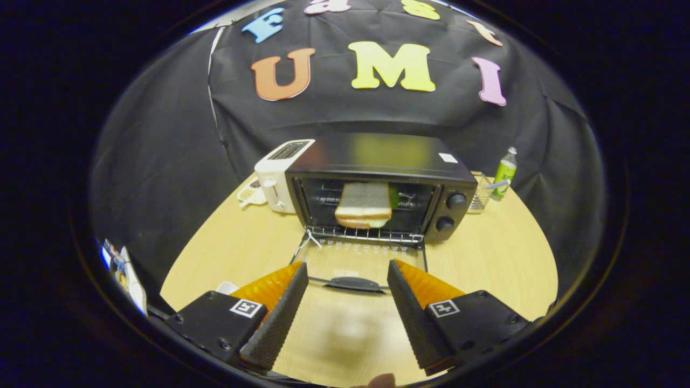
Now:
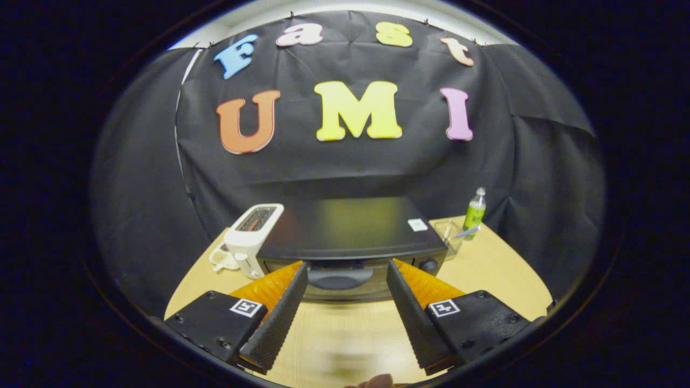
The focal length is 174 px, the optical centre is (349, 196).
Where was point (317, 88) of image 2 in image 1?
[351, 46]
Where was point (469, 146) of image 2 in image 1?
[503, 113]
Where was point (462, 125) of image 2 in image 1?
[495, 91]
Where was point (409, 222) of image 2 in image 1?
[440, 154]
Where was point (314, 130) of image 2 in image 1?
[349, 79]
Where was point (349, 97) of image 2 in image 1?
[383, 54]
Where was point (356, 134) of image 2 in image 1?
[390, 85]
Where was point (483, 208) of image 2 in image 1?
[513, 168]
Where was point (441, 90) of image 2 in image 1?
[473, 58]
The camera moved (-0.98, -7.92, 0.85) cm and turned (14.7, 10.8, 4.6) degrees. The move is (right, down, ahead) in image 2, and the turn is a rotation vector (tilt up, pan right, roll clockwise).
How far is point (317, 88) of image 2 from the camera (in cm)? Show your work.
Same point in image 1: (351, 46)
Lens distortion: too large to triangulate
Estimated depth: about 59.6 cm
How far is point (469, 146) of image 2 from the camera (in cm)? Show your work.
Same point in image 1: (503, 113)
Lens distortion: too large to triangulate
Estimated depth: about 70.8 cm
